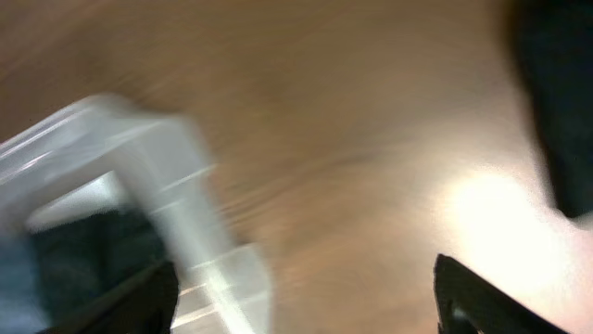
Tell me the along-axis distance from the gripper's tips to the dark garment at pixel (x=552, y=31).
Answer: 0.237 meters
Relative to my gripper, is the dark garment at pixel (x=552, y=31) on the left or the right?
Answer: right
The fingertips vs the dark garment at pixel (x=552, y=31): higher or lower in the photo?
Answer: lower
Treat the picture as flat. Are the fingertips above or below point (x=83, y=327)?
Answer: above
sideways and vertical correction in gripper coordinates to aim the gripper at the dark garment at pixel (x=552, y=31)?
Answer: right: 0.241 meters and up: 0.070 meters
